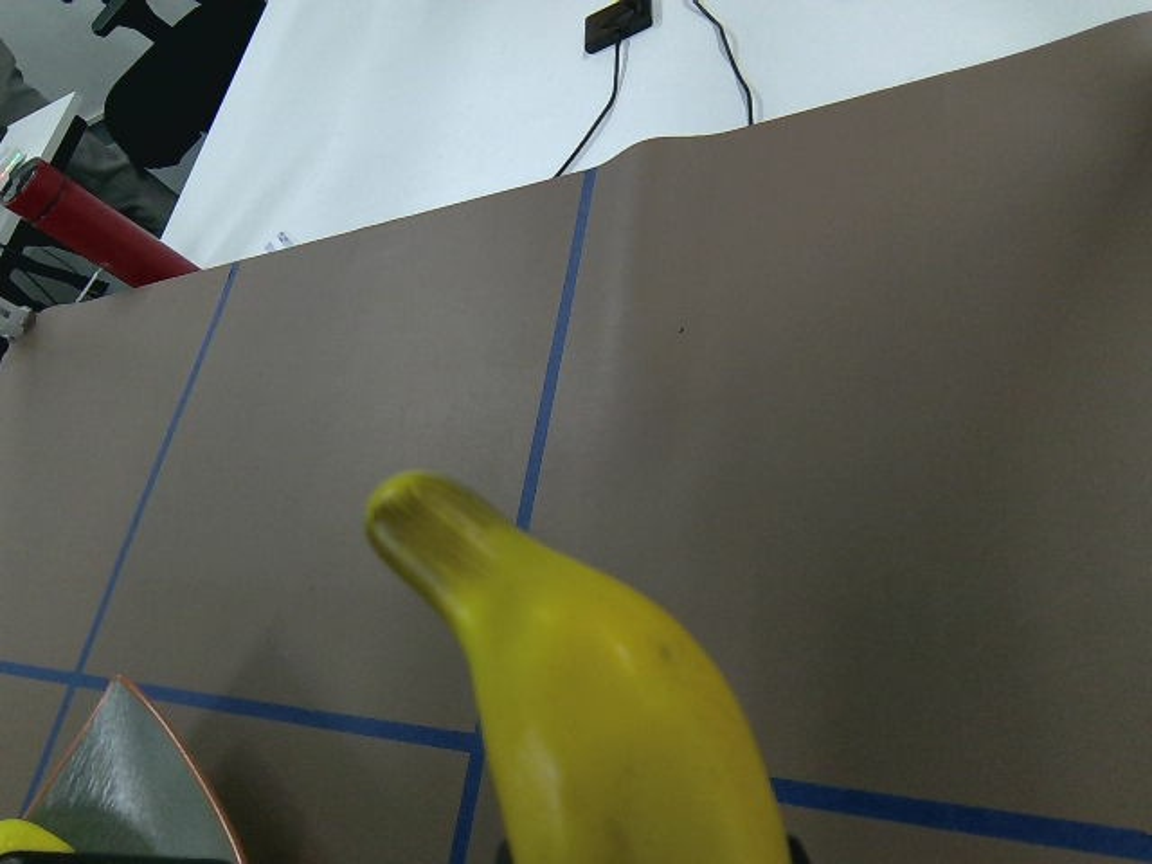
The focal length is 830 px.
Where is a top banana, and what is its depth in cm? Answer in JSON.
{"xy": [618, 737], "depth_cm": 11.2}
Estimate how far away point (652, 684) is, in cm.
11.5
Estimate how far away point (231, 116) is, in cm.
122.2
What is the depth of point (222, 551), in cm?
63.3
